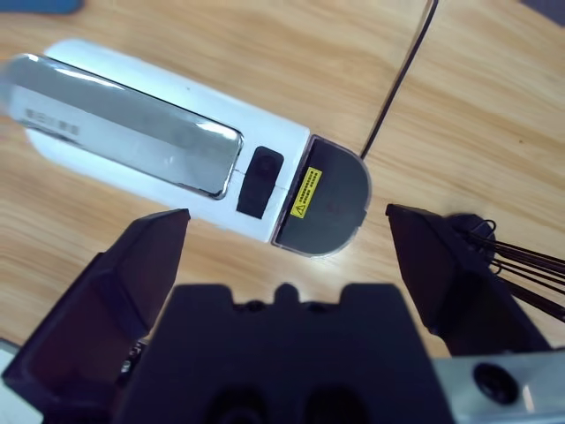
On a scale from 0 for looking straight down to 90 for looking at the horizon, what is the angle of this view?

~7 degrees

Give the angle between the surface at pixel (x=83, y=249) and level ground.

~0 degrees

